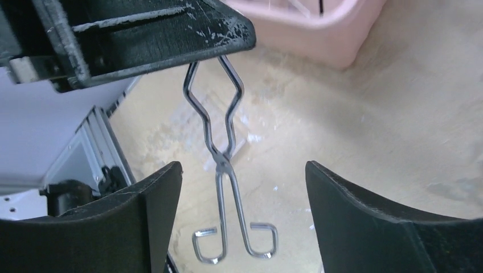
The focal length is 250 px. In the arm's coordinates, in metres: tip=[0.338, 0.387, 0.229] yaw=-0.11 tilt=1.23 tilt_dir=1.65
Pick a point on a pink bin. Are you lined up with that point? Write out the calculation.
Pink bin: at (334, 46)
Where the gripper would land, going straight down: (321, 190)
Offset right in the picture ≈ 0.048 m
Offset up in the picture ≈ 0.149 m
Picture right, in the arm's axes = (cos(yaw), sin(yaw)) = (cos(-0.11), sin(-0.11)) = (0.994, -0.110)
Picture up, in the arm's axes = (-sin(yaw), cos(yaw)) = (0.110, 0.994)
Move = offset right × picture right + offset up × picture up = 0.048 × (0.994, -0.110) + 0.149 × (0.110, 0.994) = (0.064, 0.143) m
Target = tip + move = (0.338, 0.387) + (0.064, 0.143) = (0.402, 0.530) m
Distance to move = √(0.064² + 0.143²) = 0.157 m
Lined up (within 0.02 m)? 0.157 ≥ 0.02, so no
